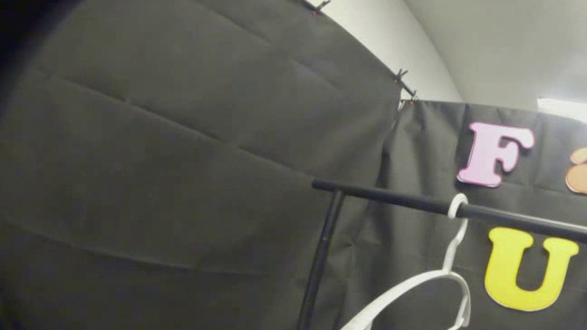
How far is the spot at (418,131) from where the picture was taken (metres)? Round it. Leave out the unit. 1.37
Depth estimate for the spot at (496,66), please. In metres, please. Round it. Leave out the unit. 2.59
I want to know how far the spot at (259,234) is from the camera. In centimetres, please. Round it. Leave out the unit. 93
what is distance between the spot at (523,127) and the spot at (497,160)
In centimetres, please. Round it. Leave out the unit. 26
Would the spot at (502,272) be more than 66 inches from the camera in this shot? No.
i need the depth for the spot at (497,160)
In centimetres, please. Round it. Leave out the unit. 104
